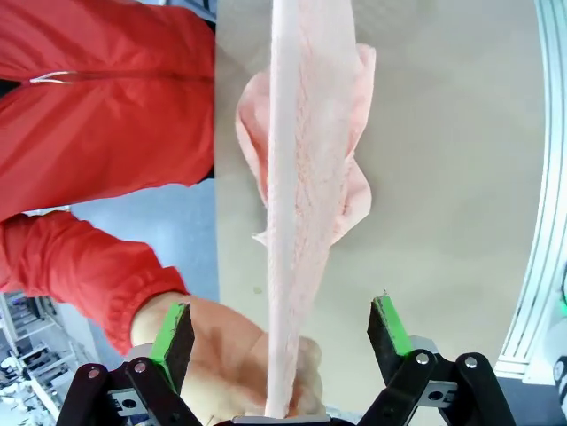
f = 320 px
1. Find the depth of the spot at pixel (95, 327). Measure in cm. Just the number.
300.6
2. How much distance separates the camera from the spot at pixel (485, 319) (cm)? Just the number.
45.4
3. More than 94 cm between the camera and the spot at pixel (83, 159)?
no
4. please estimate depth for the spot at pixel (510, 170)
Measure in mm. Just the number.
395
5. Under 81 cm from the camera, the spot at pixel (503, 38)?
yes
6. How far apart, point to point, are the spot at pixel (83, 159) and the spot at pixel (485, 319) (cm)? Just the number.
69.1
